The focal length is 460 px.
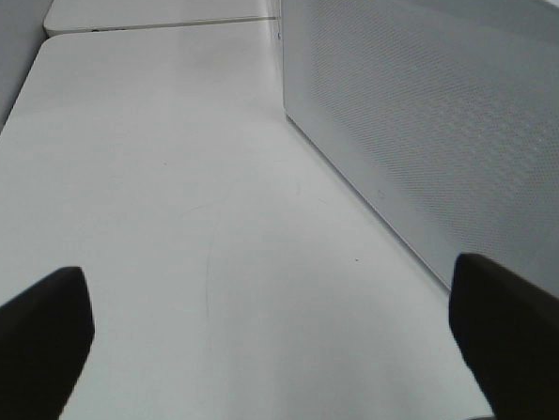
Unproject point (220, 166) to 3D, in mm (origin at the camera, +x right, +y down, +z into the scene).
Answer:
(-65, -48, 508)

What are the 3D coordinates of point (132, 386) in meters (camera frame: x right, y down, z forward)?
(-0.113, 0.136, 0.365)

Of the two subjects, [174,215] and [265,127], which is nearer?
[174,215]

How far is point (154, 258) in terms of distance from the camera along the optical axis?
43.7 centimetres

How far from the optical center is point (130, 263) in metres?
0.43

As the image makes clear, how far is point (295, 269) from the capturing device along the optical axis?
426 millimetres

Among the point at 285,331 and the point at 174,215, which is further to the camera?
the point at 174,215

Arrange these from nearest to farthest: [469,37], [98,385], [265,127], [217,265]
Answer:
[469,37] < [98,385] < [217,265] < [265,127]

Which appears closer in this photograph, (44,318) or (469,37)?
(44,318)

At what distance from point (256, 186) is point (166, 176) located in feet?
0.33

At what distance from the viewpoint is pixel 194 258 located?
17.15 inches

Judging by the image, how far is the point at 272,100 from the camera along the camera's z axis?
22.73 inches

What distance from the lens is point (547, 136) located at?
0.25 m

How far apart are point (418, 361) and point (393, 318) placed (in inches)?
1.49

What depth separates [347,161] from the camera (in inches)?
18.48

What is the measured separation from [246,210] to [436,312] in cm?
19.9

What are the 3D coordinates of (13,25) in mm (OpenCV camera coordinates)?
(-350, -243, 602)

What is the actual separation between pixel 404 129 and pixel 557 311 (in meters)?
0.28

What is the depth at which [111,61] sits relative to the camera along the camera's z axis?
2.091 feet

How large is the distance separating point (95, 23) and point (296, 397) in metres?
0.61

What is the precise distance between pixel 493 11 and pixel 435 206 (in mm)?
157

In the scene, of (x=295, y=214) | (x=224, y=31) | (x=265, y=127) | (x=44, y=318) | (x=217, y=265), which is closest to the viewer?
(x=44, y=318)

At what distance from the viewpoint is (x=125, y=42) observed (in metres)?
0.67
